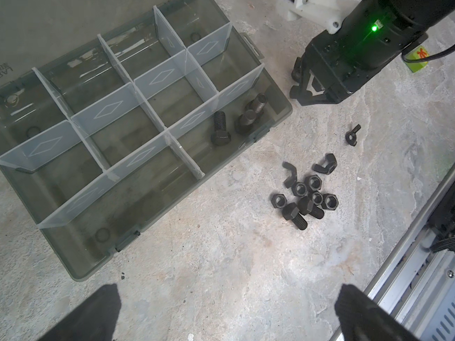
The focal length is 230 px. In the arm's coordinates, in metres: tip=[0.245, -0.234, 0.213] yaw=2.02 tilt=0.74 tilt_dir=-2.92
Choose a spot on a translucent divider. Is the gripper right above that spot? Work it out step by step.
Translucent divider: at (36, 152)
Where the gripper would land: (196, 245)
Error right in the image ≈ -0.172 m
Error up in the image ≈ 0.093 m
Image right, in the arm's axes = (cos(yaw), sin(yaw)) = (cos(2.02), sin(2.02)) = (-0.434, 0.901)
Image up, in the arm's axes = (-sin(yaw), cos(yaw)) = (-0.901, -0.434)
Move = error right * image right + error up * image up = -0.172 * (-0.434, 0.901) + 0.093 * (-0.901, -0.434) = (-0.009, -0.195) m
Goal = tip + move = (0.245, -0.234) + (-0.009, -0.195) = (0.236, -0.429) m
Distance to move = sqrt((-0.009)^2 + (-0.195)^2) = 0.195 m
Lined up (within 0.02 m)? 0.195 >= 0.02, so no
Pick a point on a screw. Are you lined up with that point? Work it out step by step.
Screw: at (220, 137)
Where the gripper would land: (196, 245)
Error right in the image ≈ 0.023 m
Error up in the image ≈ 0.124 m
Image right, in the arm's axes = (cos(yaw), sin(yaw)) = (cos(2.02), sin(2.02)) = (-0.434, 0.901)
Image up, in the arm's axes = (-sin(yaw), cos(yaw)) = (-0.901, -0.434)
Move = error right * image right + error up * image up = 0.023 * (-0.434, 0.901) + 0.124 * (-0.901, -0.434) = (-0.122, -0.033) m
Goal = tip + move = (0.245, -0.234) + (-0.122, -0.033) = (0.123, -0.267) m
Distance to move = sqrt((-0.122)^2 + (-0.033)^2) = 0.126 m
Lined up (within 0.02 m)? 0.126 >= 0.02, so no
